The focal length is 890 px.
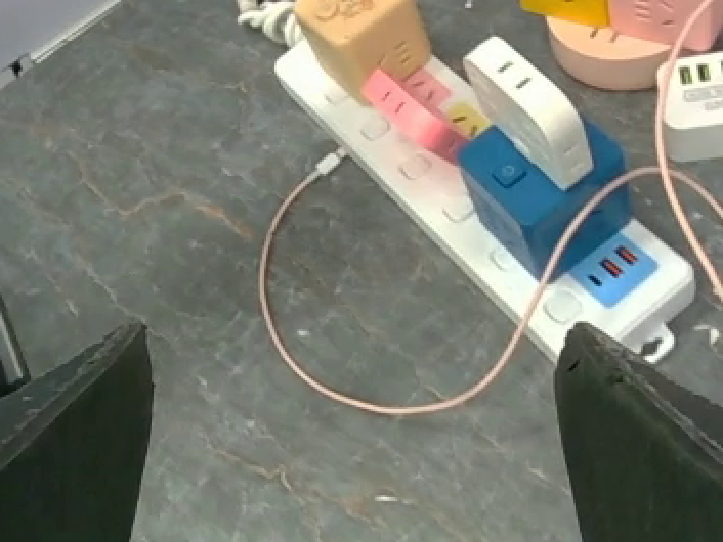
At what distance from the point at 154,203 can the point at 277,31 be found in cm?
15.6

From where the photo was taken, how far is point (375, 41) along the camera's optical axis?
1.651 ft

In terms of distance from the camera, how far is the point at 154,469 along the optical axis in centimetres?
50.2

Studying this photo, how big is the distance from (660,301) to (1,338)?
0.42 metres

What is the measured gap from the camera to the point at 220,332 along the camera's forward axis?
0.53 metres

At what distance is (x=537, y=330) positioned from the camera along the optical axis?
0.44 m

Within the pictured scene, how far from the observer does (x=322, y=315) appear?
1.690 feet

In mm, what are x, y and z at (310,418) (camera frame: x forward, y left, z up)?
(487, 28, -80)

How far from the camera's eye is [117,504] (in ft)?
0.42

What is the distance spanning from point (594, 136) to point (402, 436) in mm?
181

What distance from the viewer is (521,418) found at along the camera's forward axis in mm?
449

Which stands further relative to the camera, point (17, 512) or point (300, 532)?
point (300, 532)

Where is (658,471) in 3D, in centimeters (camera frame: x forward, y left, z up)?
(9.8, -3.3, -2.2)

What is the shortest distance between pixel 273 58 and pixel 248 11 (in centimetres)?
4.8

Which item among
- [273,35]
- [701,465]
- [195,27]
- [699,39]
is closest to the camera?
[701,465]

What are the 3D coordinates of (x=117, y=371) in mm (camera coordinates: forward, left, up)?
(128, 35, -14)

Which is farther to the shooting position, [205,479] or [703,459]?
[205,479]

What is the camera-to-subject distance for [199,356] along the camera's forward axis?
1.736 ft

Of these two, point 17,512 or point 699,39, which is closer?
point 17,512

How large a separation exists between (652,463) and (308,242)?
0.45 metres

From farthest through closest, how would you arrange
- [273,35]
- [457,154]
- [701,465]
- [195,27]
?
1. [195,27]
2. [273,35]
3. [457,154]
4. [701,465]

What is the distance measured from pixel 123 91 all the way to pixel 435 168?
0.952 ft

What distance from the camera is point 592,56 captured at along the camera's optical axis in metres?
0.51
